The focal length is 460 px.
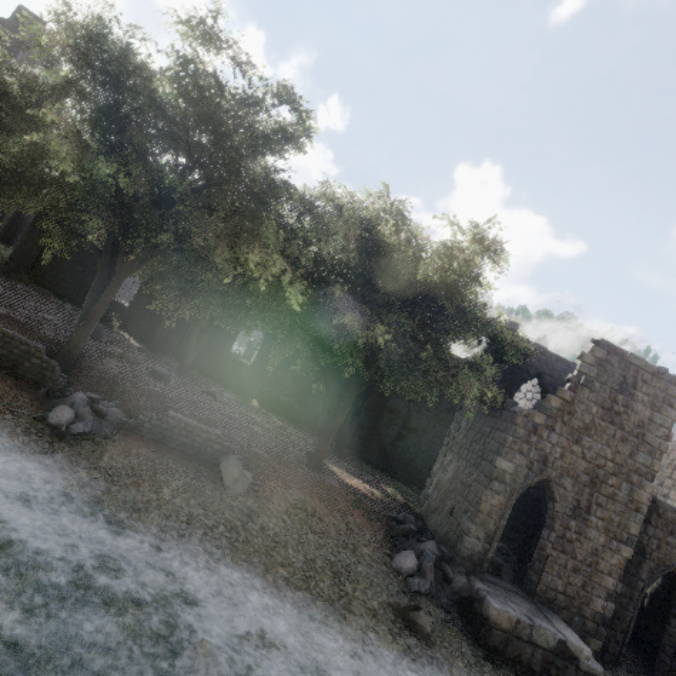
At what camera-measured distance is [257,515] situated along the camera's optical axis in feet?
46.0

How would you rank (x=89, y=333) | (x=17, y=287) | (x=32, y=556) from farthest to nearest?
(x=17, y=287) > (x=89, y=333) > (x=32, y=556)

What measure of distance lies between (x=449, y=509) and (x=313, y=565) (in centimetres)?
735

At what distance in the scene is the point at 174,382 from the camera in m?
21.0

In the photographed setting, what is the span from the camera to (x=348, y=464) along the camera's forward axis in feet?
81.8

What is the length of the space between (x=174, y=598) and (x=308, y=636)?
313 cm

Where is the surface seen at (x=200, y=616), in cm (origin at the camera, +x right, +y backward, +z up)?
(-269, -998, -550)

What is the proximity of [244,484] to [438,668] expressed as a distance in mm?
7118

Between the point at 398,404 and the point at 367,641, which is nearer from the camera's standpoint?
the point at 367,641

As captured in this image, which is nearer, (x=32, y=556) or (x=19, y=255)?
(x=32, y=556)

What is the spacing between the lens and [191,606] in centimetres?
1007

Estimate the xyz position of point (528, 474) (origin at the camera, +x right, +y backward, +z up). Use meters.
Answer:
(7.01, -16.77, -4.90)

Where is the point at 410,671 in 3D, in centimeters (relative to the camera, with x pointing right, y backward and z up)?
(180, -1175, -792)

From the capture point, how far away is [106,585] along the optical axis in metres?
9.53

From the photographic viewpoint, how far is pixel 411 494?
84.2 ft

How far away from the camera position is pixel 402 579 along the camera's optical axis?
49.0 ft

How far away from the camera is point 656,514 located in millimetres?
18189

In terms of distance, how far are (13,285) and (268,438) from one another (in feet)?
47.8

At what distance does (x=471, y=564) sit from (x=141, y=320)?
2281 cm

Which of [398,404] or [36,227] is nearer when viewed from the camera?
[36,227]

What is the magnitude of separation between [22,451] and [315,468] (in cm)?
1015

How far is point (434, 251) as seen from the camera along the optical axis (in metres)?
16.1

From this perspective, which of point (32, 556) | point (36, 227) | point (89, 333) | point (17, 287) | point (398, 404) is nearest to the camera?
point (32, 556)
